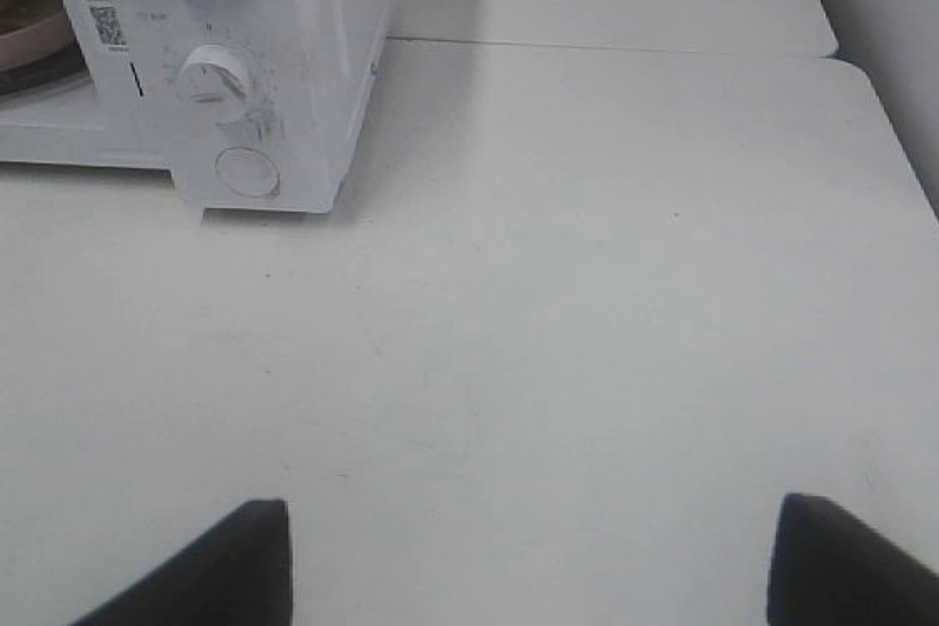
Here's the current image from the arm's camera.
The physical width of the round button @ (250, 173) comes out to 1.4 inches.
